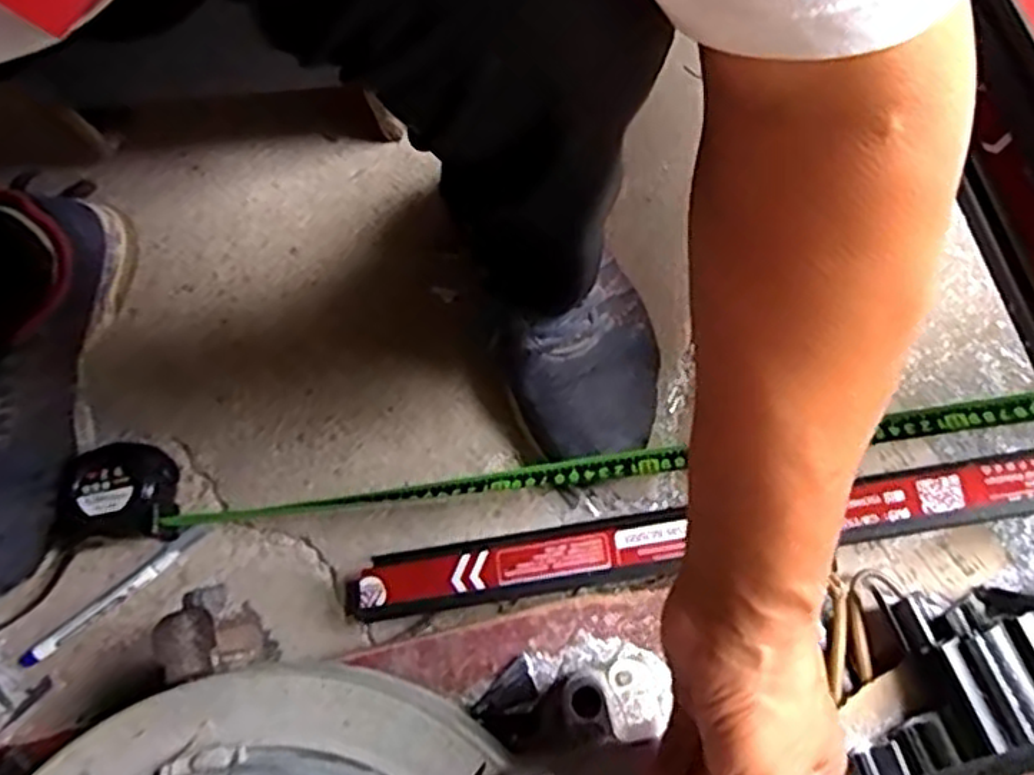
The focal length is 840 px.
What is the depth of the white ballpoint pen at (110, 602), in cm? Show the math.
Edge pixels: (23, 668), (202, 527)
Actual size across the line of sight ≈ 15.5 cm
Size in the image = sqrt((202 - 23)^2 + (668 - 527)^2) = 228 px
Distance = focal length * actual size / size in the image = 840 * 15.5 / 228 = 57.1 cm
